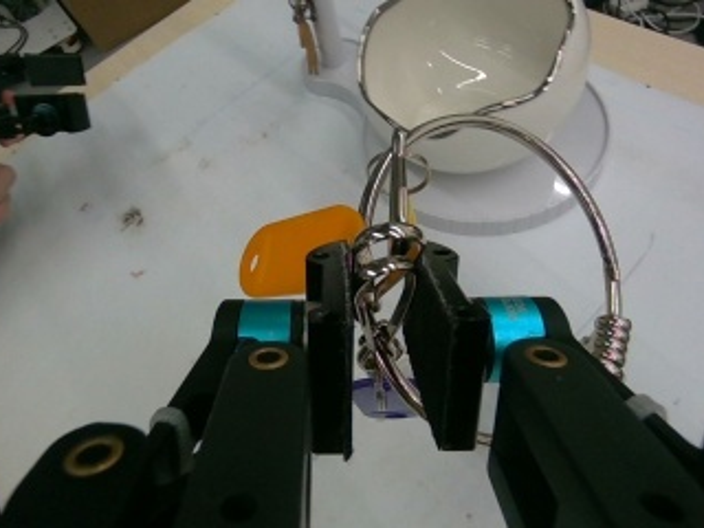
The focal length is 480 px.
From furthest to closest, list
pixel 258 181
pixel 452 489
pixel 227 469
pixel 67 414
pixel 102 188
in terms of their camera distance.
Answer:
pixel 102 188
pixel 258 181
pixel 67 414
pixel 452 489
pixel 227 469

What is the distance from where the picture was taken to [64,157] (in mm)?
427

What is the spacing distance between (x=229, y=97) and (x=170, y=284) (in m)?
0.191

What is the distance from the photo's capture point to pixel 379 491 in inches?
9.72

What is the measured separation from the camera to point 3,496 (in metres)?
0.278

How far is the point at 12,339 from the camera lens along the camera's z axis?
334 mm

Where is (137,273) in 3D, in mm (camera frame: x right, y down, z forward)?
(-158, 7, 344)

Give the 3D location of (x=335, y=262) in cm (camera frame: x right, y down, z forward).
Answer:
(-0.4, 0.0, 9.8)

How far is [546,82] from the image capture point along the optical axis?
0.807ft

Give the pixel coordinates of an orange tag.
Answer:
[287, 265]

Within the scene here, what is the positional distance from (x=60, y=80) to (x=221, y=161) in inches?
5.44

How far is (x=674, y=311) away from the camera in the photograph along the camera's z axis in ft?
0.885

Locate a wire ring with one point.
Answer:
(509, 199)

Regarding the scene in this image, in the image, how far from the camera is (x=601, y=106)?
0.334 meters

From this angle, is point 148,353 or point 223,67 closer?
point 148,353

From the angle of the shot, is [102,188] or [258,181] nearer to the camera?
[258,181]

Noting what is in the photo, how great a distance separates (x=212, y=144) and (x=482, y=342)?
0.370 meters

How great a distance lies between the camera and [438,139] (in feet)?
0.874

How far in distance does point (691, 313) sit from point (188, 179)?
0.353 m
